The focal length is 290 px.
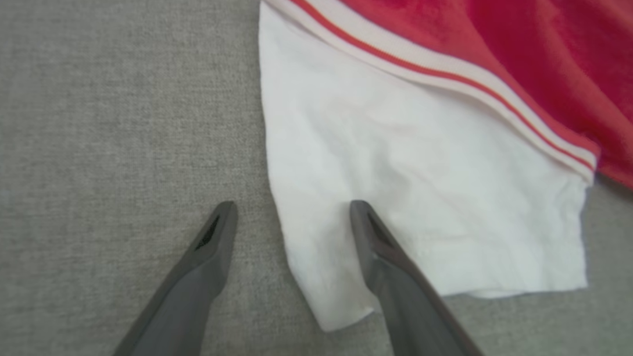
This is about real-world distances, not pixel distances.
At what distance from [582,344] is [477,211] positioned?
3.21 inches

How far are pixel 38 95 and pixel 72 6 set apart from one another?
4.3 centimetres

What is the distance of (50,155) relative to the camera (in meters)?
0.086

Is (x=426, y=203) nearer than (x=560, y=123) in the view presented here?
Yes

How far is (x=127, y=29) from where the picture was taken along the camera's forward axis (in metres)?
0.108

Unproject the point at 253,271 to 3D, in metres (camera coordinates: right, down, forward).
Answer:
(-0.021, 0.031, 0.092)

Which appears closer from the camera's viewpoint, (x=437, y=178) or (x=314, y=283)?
(x=314, y=283)

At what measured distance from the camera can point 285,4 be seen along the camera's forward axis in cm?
11.5

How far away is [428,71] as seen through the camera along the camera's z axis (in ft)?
0.404

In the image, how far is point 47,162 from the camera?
85 mm

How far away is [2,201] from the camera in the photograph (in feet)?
0.257

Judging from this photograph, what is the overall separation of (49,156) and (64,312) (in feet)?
0.163

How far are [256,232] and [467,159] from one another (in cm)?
9.3

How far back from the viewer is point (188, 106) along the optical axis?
0.341 feet

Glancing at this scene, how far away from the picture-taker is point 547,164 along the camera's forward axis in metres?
0.127

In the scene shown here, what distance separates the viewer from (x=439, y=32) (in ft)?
0.420

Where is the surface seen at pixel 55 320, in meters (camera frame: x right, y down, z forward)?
(-0.075, 0.041, 0.074)

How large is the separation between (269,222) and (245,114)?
0.141ft

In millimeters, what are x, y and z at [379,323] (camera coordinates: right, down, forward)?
(22, 51, 99)

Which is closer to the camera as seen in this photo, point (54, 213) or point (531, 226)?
point (54, 213)

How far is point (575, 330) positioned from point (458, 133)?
10.2cm
